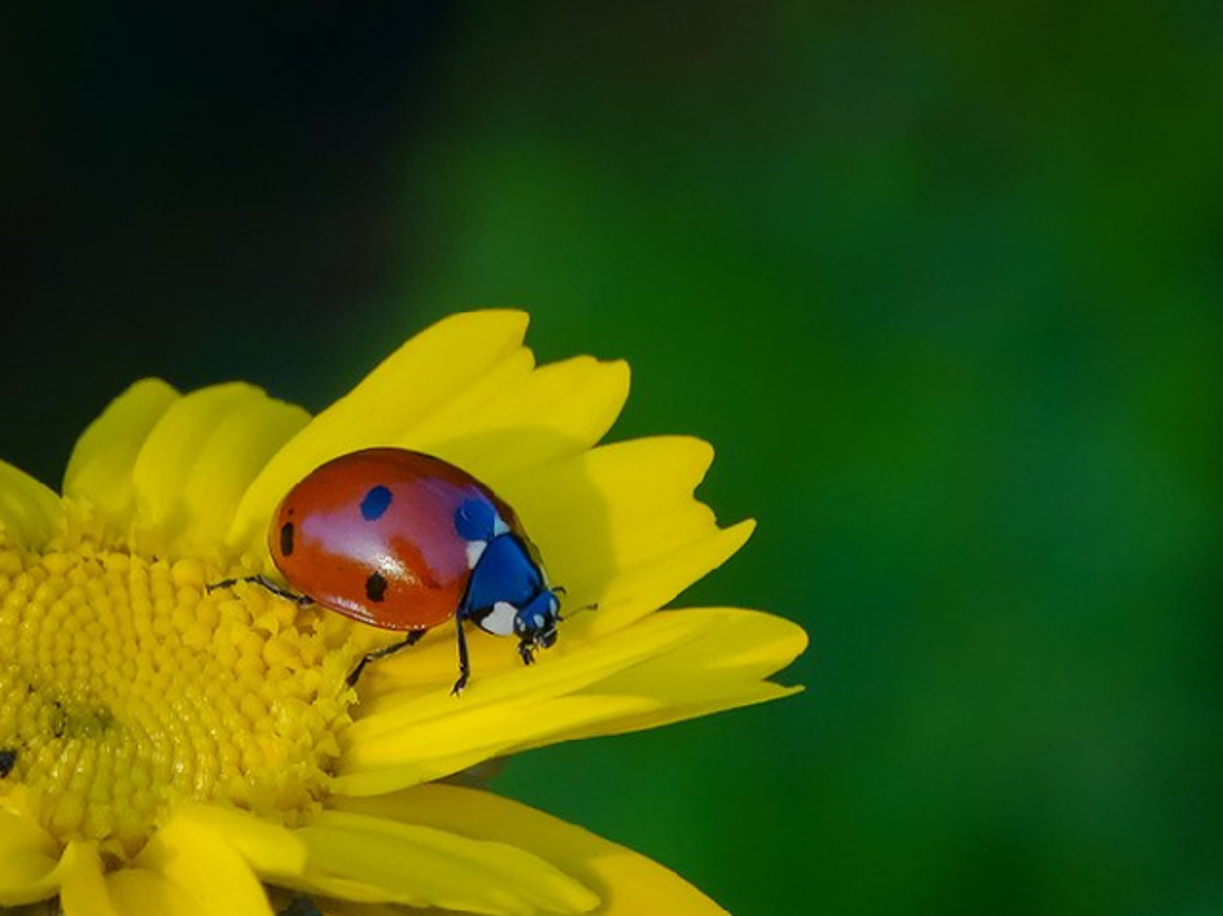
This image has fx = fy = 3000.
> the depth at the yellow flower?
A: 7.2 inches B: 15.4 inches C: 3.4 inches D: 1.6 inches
C
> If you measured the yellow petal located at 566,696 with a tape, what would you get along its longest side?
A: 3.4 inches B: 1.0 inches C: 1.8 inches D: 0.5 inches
D
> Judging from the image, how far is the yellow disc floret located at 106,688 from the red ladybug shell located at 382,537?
0.4 inches
